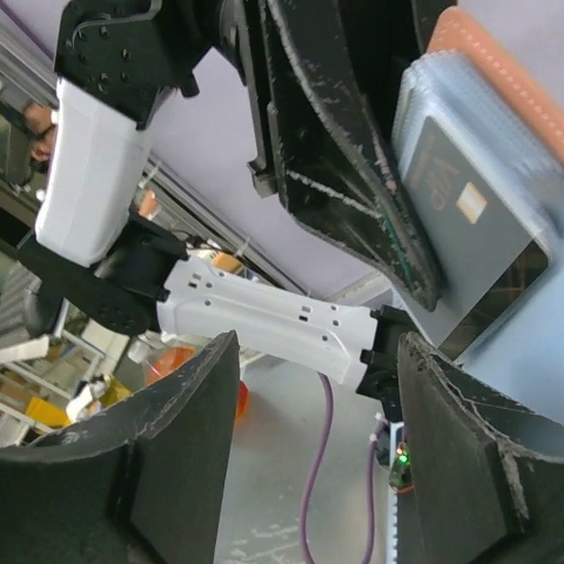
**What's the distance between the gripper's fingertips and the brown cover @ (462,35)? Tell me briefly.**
The fingertips are 9.7 cm from the brown cover @ (462,35).

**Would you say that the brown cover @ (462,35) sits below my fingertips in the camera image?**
No.

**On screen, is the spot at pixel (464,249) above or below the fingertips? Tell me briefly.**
The spot at pixel (464,249) appears above the fingertips in the 2D image.

